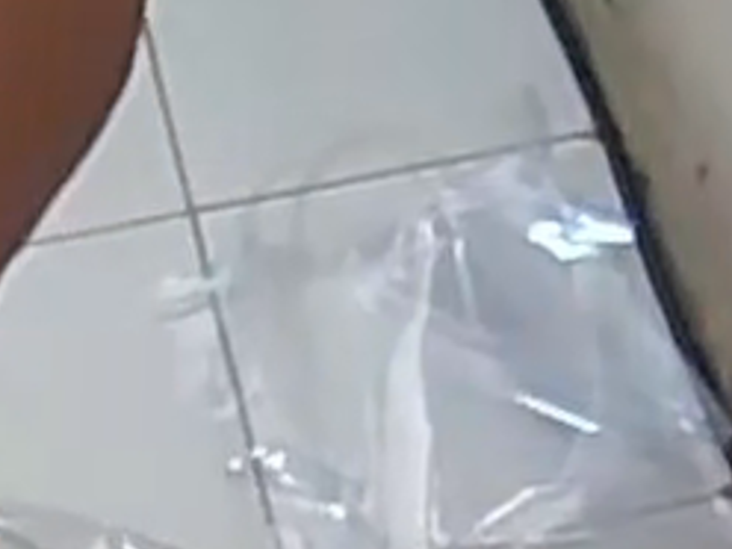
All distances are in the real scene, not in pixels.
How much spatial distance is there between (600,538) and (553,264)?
22.2 centimetres

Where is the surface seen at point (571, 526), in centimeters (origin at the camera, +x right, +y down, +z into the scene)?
(12.6, 15.5, 136.1)

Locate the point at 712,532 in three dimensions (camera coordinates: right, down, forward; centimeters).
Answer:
(21.3, 15.9, 136.1)

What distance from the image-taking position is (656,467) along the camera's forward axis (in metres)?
1.380

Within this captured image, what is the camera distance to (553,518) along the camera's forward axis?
136.2cm

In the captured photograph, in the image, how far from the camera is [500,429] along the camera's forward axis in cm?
140.0

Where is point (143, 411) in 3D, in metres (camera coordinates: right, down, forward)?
(-0.143, 0.088, 1.418)

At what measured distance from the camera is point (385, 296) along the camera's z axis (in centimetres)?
148.7

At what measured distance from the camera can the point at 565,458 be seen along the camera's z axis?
138.3cm

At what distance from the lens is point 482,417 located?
140.4 centimetres

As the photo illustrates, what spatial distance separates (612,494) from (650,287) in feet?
0.589

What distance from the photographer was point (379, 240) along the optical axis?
4.993 feet

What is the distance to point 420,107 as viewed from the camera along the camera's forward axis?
154.7 centimetres

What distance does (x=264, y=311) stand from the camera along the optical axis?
1.471 meters
